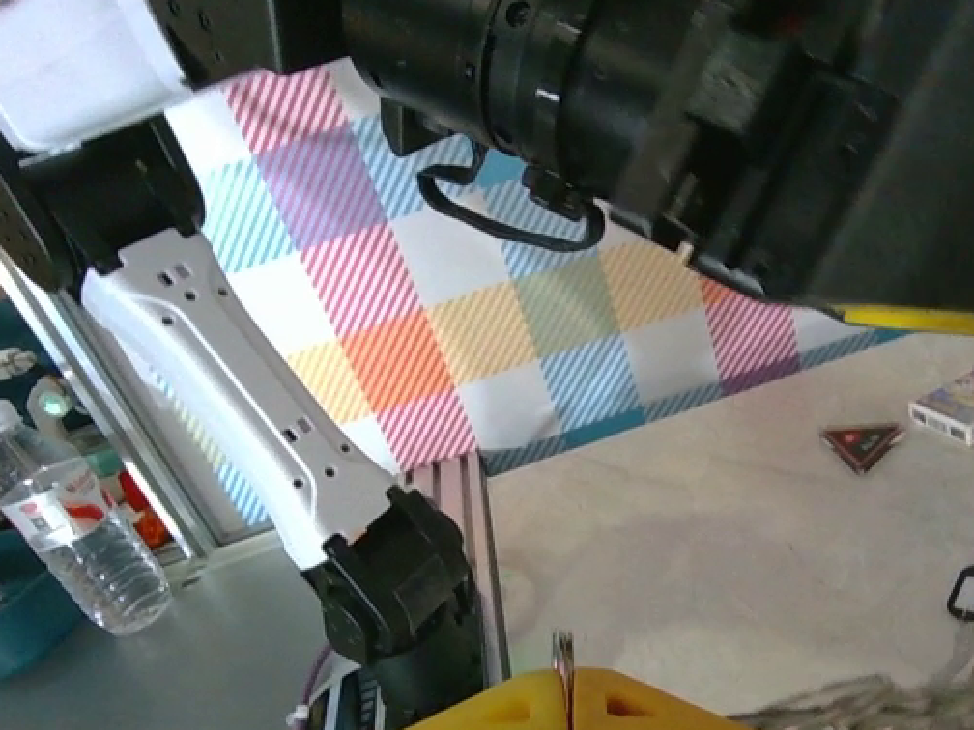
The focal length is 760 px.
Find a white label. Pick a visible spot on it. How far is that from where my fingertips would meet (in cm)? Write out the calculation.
Where the fingertips would meet: at (569, 715), depth ≈ 9.3 cm
White label: at (53, 518), depth ≈ 61.6 cm
Forward = object depth - fingertip depth = 61.6 - 9.3 = 52.3 cm
Right of the fingertips ≈ -41.4 cm
Down from the fingertips ≈ 3.8 cm
Total distance = √(forward² + right² + down²) = √(52.3² + (-41.4)² + 3.8²) = 66.8 cm
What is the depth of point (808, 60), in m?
0.135
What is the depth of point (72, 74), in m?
0.285
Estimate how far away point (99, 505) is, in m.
0.642
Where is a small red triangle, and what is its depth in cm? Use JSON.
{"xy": [860, 447], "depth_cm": 60.3}
